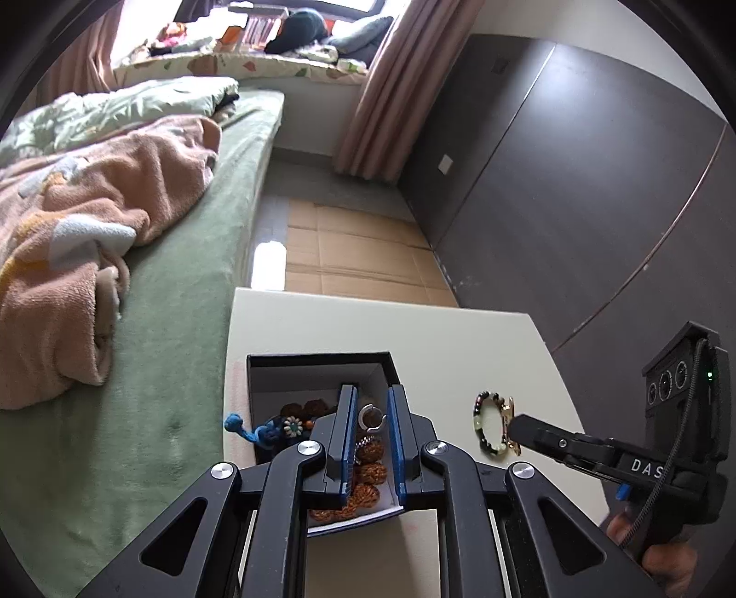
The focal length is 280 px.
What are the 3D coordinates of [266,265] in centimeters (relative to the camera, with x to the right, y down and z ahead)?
(-35.9, -18.8, 92.4)

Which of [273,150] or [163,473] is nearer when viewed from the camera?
[163,473]

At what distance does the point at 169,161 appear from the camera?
0.27 m

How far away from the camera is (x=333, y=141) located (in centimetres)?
143.7

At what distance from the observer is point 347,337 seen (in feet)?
0.93

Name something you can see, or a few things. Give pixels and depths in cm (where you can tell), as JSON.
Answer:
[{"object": "dark wardrobe", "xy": [574, 183], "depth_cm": 61.8}, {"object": "green sheet", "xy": [183, 275], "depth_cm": 25.3}, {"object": "white table", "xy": [460, 331], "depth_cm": 34.7}, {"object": "pink blanket", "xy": [92, 221]}, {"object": "silver ring", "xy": [370, 414]}, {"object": "black open box", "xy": [258, 382], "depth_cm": 18.5}]

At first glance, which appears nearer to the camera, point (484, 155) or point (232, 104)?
point (232, 104)

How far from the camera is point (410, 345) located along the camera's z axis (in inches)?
12.04

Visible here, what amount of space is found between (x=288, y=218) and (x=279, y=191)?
0.25 metres

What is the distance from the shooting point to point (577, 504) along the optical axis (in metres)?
0.23

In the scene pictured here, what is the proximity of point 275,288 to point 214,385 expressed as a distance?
2.332ft

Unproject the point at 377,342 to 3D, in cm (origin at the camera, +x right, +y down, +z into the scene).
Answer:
(0.7, 2.4, 29.3)

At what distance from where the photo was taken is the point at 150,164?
0.25 meters

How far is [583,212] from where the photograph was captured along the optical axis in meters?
0.60

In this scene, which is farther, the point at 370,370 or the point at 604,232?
the point at 604,232

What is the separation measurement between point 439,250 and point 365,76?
105.3 centimetres

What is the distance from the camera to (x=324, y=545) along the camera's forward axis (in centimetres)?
15.5

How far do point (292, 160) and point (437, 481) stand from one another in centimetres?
178.2
